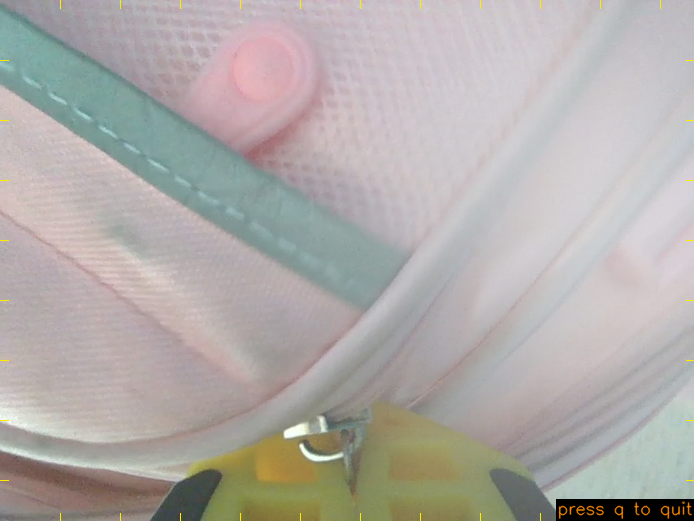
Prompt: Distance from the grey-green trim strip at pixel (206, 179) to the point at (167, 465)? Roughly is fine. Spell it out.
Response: Two inches

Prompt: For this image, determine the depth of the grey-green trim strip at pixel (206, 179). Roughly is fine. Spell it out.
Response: Three inches

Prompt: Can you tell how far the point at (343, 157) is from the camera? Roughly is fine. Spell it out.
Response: Three inches

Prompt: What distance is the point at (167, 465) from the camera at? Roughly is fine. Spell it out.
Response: Three inches

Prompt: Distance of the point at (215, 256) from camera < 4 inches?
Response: Yep

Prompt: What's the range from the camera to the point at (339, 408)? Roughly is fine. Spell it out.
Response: Three inches

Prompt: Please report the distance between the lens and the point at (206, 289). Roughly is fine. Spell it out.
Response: Three inches

